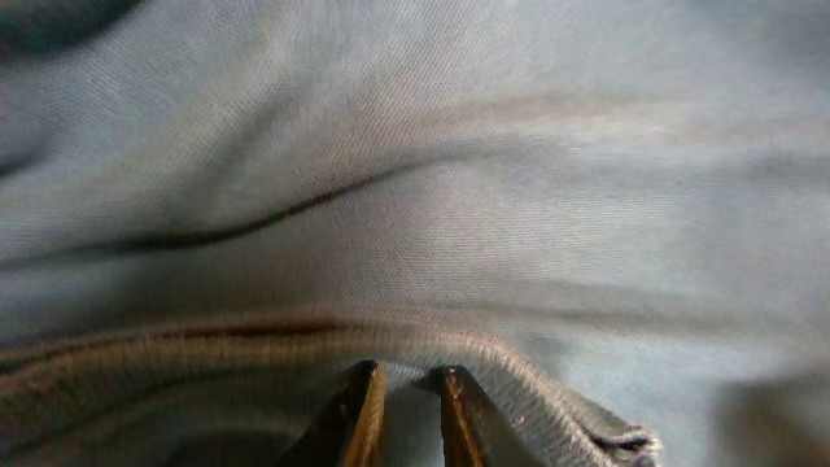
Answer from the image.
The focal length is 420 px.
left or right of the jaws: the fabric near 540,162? Right.
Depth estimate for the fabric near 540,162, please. 127 millimetres.
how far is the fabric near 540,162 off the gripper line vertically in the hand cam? 36 millimetres up.
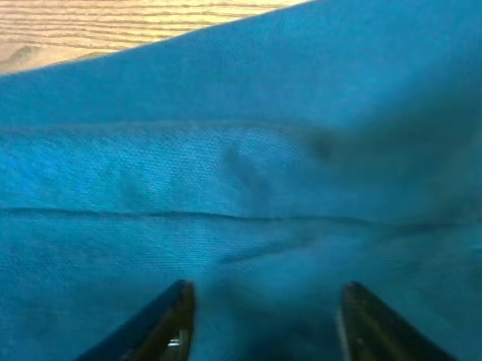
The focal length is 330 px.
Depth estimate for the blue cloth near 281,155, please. 162 millimetres.
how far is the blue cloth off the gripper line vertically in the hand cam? 14 millimetres up.
